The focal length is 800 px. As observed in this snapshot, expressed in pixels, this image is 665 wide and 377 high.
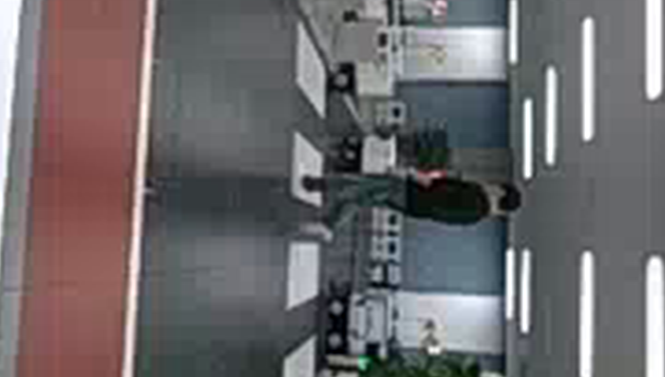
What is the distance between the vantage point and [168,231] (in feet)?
11.437

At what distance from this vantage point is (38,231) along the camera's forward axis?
229.2 cm

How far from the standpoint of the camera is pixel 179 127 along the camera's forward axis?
356.0 cm

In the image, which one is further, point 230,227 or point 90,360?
point 230,227

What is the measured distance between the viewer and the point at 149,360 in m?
3.284

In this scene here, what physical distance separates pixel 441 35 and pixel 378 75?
2.932 m

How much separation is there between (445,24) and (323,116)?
160.98 inches

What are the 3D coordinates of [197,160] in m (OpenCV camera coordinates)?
(-0.669, -0.137, 3.897)

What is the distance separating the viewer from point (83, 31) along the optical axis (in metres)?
2.528

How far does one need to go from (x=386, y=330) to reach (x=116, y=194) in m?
7.152

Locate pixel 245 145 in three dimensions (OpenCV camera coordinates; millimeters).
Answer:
(-549, -265, 4956)

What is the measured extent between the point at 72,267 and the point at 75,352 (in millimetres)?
289

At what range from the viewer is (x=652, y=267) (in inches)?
245.13

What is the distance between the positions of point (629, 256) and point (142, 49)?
5.132 meters

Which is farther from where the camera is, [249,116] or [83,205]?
[249,116]

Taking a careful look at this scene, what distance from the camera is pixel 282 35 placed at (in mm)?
6120

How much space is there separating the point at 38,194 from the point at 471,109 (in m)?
10.108

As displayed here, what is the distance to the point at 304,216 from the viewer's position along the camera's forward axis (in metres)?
7.347

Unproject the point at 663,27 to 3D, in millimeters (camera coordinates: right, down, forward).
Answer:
(2368, -1181, 6193)

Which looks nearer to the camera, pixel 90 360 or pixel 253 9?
pixel 90 360

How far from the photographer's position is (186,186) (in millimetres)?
3722
